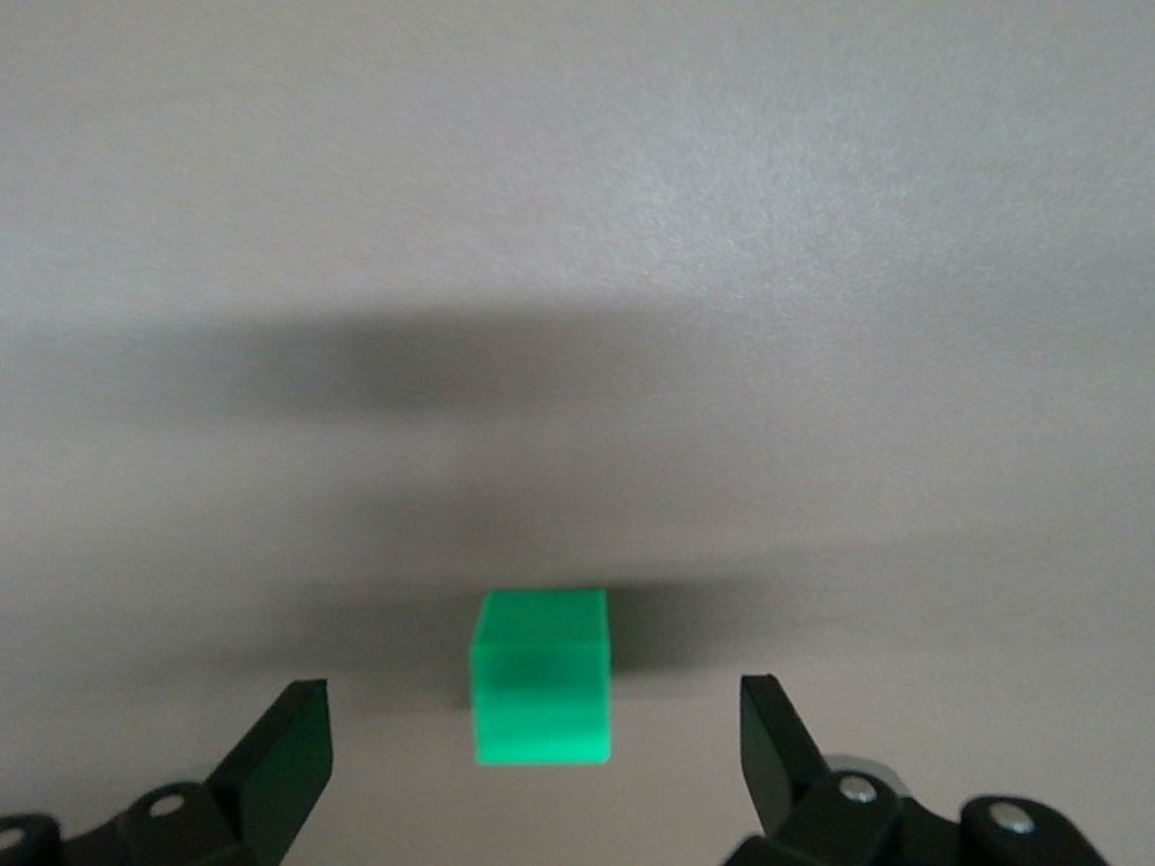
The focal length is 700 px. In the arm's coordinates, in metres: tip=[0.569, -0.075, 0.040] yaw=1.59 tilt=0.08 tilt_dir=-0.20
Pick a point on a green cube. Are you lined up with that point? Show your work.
Green cube: pixel (540, 677)
Going straight down, the gripper lands at: (538, 668)
Error right in the picture: about 0.000 m
Error up in the picture: about -0.002 m
Picture right, in the arm's axes = (cos(yaw), sin(yaw)) = (cos(1.59), sin(1.59)) = (-0.019, 1.000)
Picture up, in the arm's axes = (-sin(yaw), cos(yaw)) = (-1.000, -0.019)
Move = error right * picture right + error up * picture up = 0.000 * (-0.019, 1.000) + (-0.002) * (-1.000, -0.019) = (0.002, 0.000) m
Target = tip + move = (0.569, -0.075) + (0.002, 0.000) = (0.571, -0.075) m
Length of the move = sqrt(0.002^2 + 0.000^2) = 0.002 m
Lined up (within 0.02 m)? 0.002 < 0.02, so yes
